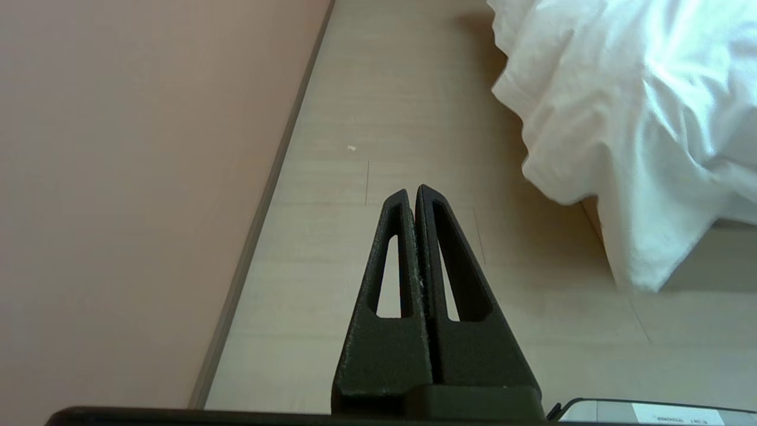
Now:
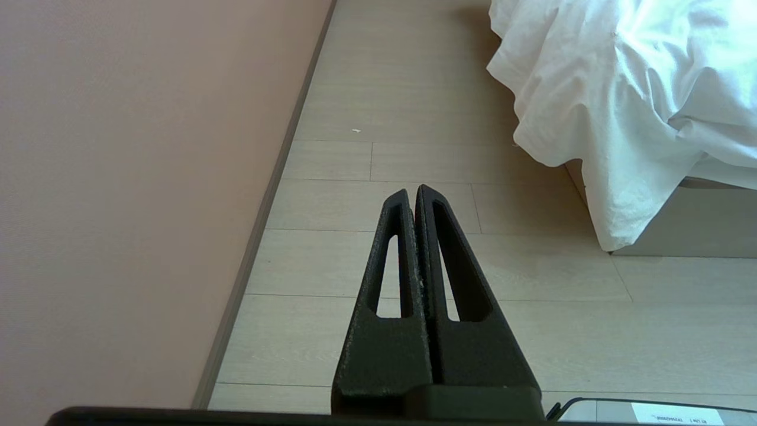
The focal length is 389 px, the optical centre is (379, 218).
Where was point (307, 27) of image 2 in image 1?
[302, 38]
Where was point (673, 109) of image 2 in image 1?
[708, 149]
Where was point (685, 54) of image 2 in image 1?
[725, 90]
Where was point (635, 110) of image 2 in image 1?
[665, 152]
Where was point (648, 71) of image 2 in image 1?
[682, 109]
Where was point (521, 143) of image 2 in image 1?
[530, 177]
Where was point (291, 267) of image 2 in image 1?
[280, 304]
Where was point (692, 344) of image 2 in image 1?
[719, 396]
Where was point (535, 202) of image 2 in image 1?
[542, 229]
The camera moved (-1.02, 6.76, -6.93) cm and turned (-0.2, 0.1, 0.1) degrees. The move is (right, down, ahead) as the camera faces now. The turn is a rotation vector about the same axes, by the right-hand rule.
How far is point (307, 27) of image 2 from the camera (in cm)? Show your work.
Match in image 1: (302, 38)
Lens distortion: small
Without the rotation = (302, 38) rotated by (0.2, -0.1, -0.1) degrees = (301, 36)
Shift in y = 36 − 27 = 9 px, too small to triangulate
Estimated depth ≈ 146.9 cm
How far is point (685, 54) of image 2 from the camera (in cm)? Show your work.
Match in image 1: (725, 90)
Lens distortion: small
Without the rotation = (725, 90) rotated by (0.2, -0.1, -0.1) degrees = (724, 88)
Shift in x = 724 − 685 = 39 px
Pixels from centre = 724 − 379 = 345 px
Depth = (focal length × move right − pixels from centre × move ahead) / shift = (389 × (-1.02) − 345 × (-6.93)) / 39 = (-396.78 − (-2390.85)) / 39 = 1994.07 / 39 = 51.1 cm
